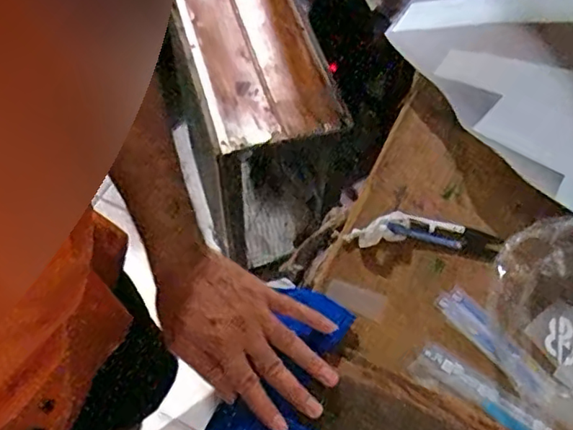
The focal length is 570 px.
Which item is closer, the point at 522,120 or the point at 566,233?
the point at 566,233

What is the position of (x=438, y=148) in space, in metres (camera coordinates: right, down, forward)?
(0.173, -0.076, 0.649)

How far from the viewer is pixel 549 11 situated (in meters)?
0.73

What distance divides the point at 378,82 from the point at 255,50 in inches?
21.17

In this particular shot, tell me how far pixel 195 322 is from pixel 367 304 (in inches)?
7.27

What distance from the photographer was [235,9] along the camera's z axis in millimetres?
1080

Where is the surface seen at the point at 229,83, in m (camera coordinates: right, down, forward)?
(-0.100, -0.232, 1.005)

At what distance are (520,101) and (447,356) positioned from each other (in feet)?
1.03

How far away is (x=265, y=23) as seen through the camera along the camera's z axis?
106.9cm

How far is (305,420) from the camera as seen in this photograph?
1.565 ft

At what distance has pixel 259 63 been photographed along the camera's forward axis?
1.02m

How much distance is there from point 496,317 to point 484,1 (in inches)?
15.25

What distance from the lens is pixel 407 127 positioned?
0.66 metres

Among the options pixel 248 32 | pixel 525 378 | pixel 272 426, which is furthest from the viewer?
pixel 248 32

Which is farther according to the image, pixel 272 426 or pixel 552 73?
pixel 552 73

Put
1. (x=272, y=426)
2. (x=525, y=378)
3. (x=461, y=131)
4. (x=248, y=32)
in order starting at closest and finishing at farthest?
1. (x=272, y=426)
2. (x=525, y=378)
3. (x=461, y=131)
4. (x=248, y=32)

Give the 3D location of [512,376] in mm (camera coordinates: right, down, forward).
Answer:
(213, 152, 538)

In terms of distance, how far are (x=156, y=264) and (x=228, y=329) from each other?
0.08 metres

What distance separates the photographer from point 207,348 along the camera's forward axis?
1.560ft

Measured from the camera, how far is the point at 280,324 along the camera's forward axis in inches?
19.61

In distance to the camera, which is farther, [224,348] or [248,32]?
[248,32]

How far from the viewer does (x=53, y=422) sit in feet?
1.44
